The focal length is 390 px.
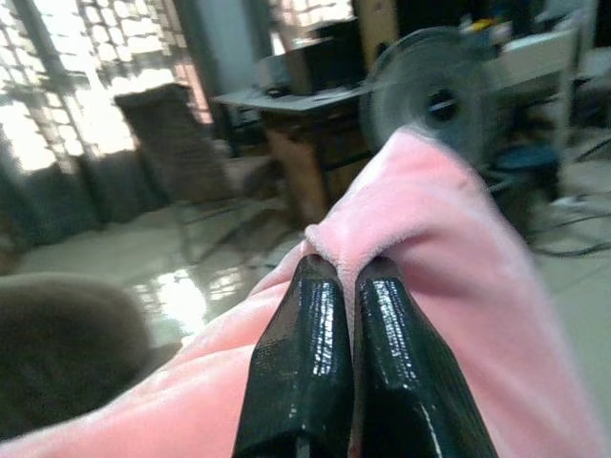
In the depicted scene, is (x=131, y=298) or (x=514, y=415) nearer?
(x=514, y=415)

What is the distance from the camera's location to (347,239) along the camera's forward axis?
90mm

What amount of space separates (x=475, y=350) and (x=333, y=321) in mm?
63

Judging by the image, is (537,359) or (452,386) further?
(537,359)

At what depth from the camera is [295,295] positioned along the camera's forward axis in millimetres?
74

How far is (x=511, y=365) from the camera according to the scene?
0.11 metres

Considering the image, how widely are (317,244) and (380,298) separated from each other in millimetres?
25

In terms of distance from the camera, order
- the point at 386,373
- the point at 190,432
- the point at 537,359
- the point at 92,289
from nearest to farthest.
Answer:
the point at 386,373 → the point at 190,432 → the point at 537,359 → the point at 92,289

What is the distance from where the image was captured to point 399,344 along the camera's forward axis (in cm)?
6.2

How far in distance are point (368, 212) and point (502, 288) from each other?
5.3 cm

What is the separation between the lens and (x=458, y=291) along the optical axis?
112 millimetres

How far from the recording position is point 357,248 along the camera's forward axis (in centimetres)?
8.6

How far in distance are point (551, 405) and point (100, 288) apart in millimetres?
824

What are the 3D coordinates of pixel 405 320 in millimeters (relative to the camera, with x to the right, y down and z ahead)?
(17, 15, 66)

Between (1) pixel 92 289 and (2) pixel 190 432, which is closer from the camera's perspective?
(2) pixel 190 432

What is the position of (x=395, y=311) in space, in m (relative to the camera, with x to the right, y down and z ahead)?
(0.015, 0.014, 0.067)

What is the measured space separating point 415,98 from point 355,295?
110.1cm

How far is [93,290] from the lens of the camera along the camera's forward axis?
2.482 feet

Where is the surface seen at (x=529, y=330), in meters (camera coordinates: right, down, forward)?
(0.068, 0.031, 0.119)

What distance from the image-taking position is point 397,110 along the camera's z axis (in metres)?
1.09

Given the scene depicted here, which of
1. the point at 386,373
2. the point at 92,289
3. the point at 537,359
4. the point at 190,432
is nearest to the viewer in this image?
the point at 386,373

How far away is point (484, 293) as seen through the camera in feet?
0.38

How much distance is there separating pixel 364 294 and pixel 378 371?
0.02m
